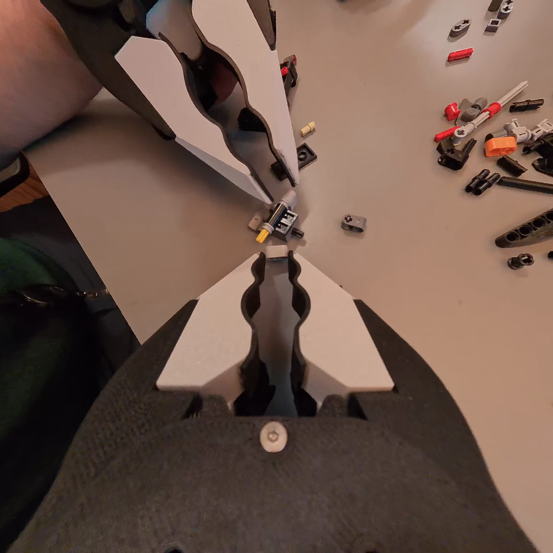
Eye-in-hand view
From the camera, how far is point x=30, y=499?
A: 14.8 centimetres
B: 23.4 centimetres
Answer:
A
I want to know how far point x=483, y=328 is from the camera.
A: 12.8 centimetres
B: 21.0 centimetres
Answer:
A
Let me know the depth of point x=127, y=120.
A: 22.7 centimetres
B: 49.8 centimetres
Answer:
A
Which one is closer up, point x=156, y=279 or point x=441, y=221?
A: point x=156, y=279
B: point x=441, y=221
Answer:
B
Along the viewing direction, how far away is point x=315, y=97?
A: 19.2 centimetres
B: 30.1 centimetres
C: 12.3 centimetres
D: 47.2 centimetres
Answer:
A
